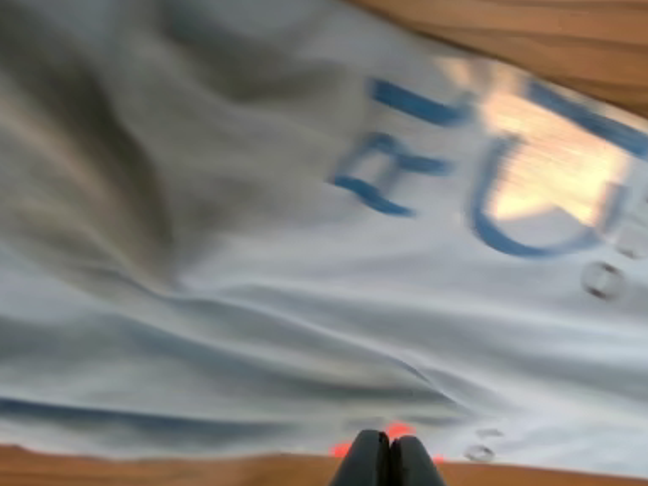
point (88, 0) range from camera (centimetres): 15.7
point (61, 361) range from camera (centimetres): 23.0
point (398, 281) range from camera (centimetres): 21.3
